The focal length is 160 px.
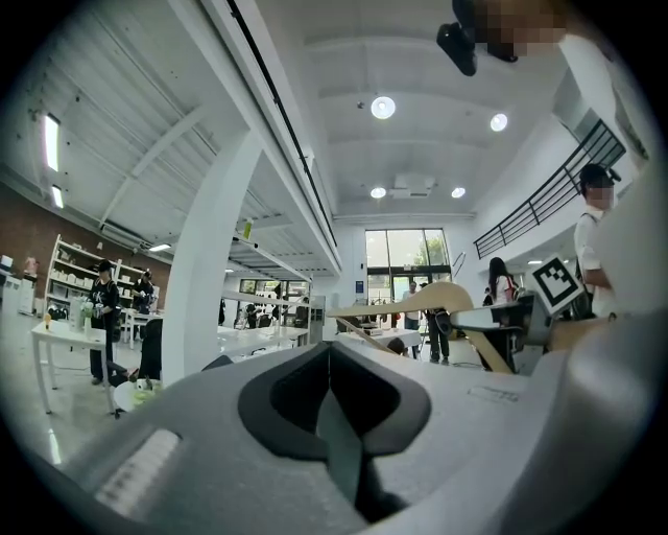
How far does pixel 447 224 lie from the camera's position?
5.92 metres

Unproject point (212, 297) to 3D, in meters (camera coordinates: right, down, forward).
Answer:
(-0.630, 0.168, 0.715)

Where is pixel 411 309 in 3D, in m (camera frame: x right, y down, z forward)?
(0.138, 0.076, 0.248)

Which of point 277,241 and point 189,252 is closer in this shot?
point 189,252

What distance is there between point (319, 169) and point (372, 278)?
4101 millimetres

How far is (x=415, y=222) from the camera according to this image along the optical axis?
619.3 cm

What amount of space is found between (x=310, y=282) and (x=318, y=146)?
373.3 centimetres

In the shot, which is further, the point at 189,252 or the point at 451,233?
the point at 451,233

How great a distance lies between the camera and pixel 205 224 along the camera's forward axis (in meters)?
0.69

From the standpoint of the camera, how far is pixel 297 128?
2.83 m

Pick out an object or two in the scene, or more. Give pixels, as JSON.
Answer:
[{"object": "hanger side-on", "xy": [418, 304]}]

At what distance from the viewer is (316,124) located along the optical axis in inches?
128.30

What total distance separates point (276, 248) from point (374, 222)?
4204 mm

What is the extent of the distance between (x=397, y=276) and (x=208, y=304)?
19.507ft

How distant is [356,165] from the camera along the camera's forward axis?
467.2cm

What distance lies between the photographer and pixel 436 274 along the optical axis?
5567 mm

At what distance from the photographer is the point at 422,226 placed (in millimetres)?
6079

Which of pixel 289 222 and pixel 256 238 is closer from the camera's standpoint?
pixel 289 222
